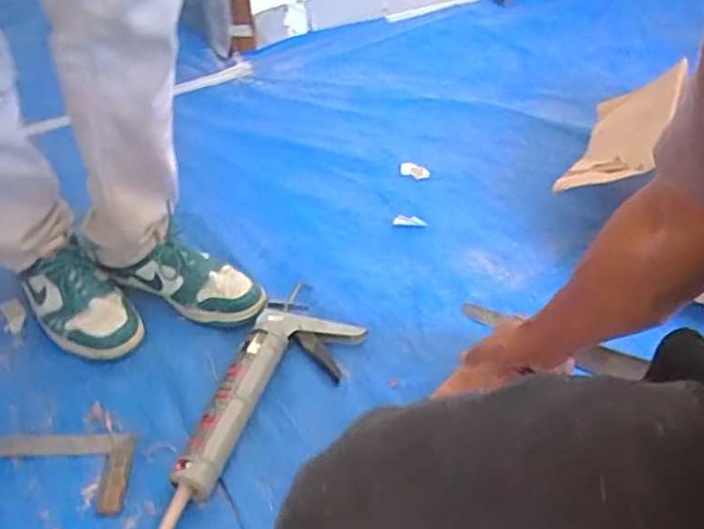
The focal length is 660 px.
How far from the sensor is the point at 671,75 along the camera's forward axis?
3.498 ft

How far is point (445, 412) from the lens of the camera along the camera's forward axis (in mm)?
287

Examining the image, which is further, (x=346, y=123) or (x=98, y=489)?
(x=346, y=123)

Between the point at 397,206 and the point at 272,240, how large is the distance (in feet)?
0.737

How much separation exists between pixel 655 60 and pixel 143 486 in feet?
4.402

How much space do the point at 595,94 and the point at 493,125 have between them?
275 millimetres

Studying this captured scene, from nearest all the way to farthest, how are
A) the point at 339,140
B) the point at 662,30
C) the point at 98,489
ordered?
the point at 98,489 → the point at 339,140 → the point at 662,30

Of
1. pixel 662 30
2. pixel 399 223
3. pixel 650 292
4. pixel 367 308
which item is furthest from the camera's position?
pixel 662 30

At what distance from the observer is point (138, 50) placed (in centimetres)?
68.2

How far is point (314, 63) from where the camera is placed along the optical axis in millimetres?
1423

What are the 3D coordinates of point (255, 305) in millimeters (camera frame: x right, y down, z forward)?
(-133, 57, 918)

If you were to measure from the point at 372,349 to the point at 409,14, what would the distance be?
1.024 metres

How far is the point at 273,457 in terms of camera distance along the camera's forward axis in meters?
0.792

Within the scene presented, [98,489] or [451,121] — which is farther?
[451,121]

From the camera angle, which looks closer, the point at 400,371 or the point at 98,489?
the point at 98,489

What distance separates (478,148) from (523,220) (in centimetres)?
21.3

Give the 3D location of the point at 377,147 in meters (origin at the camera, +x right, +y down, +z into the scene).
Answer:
(0.047, -0.218, 1.234)

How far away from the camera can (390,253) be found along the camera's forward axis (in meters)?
1.043

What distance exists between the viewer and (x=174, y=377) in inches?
34.15

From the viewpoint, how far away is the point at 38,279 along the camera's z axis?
91.1cm

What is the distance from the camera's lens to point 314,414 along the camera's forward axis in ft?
2.736

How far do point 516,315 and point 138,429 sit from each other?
536 mm

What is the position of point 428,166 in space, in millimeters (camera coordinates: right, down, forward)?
(138, -176, 1192)
